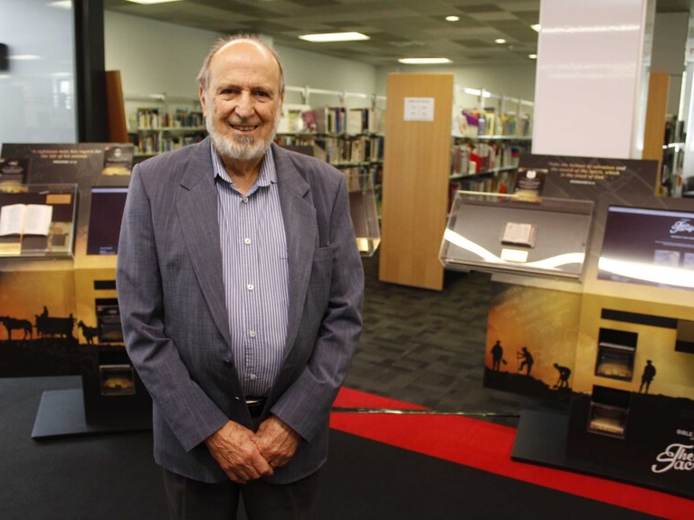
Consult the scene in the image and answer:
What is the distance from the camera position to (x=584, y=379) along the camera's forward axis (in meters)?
2.63

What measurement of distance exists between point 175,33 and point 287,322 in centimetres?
917

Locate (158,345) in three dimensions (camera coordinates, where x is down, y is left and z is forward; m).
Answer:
(0.19, 0.43, 1.40)

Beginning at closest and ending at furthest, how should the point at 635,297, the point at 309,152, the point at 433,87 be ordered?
the point at 635,297 → the point at 309,152 → the point at 433,87

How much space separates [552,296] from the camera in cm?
274

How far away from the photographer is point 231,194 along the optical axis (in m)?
1.47

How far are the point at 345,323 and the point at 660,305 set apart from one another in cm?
155

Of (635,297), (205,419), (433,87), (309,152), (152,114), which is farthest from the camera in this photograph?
(152,114)

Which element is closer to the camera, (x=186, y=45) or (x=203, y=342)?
(x=203, y=342)

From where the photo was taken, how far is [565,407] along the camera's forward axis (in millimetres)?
3499

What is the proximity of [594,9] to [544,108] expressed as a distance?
545 mm

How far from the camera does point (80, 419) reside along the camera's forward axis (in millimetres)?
3081

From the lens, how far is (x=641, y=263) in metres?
2.53

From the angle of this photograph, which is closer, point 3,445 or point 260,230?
point 260,230

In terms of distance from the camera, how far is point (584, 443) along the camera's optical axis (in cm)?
269

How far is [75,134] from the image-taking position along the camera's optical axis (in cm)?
463

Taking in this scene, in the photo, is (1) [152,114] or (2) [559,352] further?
(1) [152,114]

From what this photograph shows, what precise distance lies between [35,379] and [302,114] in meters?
5.24

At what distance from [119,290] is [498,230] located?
1.82 metres

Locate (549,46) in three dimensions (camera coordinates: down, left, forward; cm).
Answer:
(-116, -110, 334)

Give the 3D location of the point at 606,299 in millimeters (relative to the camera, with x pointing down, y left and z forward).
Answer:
(164, -1067, 2532)

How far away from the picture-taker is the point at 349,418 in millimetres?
3221

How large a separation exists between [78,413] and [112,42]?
680 centimetres
